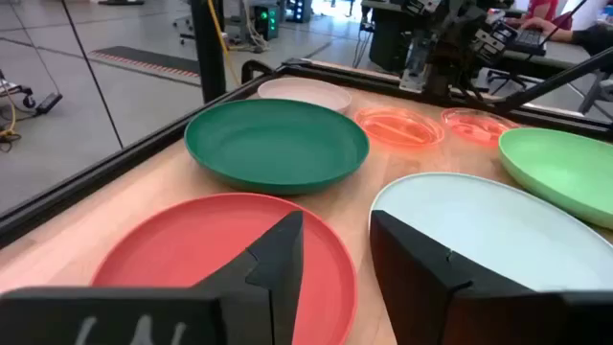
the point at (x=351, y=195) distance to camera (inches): 15
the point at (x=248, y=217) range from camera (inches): 12
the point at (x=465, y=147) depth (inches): 21
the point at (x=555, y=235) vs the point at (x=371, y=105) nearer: point at (x=555, y=235)
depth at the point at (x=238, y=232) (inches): 12
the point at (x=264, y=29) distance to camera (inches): 196
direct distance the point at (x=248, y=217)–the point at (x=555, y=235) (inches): 14
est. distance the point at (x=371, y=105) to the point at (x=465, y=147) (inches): 8
